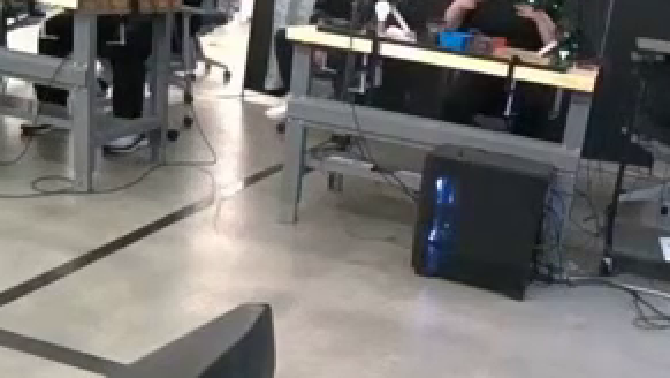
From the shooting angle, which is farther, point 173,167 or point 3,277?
point 173,167

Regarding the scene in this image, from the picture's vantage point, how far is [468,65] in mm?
2797

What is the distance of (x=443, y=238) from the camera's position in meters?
2.92

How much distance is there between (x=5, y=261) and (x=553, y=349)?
75.17 inches

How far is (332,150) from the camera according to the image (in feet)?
11.89

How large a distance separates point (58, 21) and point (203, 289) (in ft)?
5.21

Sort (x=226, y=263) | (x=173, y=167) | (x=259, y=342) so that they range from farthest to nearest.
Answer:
(x=173, y=167), (x=226, y=263), (x=259, y=342)

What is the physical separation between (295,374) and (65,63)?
1.91 metres

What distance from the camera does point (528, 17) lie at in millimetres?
2957

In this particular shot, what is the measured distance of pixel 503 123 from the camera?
120.55 inches

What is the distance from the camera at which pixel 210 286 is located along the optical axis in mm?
2698

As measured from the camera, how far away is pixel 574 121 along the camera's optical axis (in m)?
2.84

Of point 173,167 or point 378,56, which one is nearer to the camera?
point 378,56

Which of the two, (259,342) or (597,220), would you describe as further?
(597,220)

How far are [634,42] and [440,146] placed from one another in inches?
42.30

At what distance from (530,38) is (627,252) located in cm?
102.6

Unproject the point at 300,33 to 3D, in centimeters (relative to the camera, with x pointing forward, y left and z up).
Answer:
(305.3, 12.5, 62.0)

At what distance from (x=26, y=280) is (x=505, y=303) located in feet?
5.49

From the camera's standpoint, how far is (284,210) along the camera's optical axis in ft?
11.64

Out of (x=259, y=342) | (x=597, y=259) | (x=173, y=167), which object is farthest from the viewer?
(x=173, y=167)

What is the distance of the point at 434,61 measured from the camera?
2828 mm

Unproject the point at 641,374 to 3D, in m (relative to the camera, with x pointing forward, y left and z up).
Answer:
(2.348, -1.012, -0.612)

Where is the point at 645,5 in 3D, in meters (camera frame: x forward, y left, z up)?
(3.410, -1.478, 0.872)
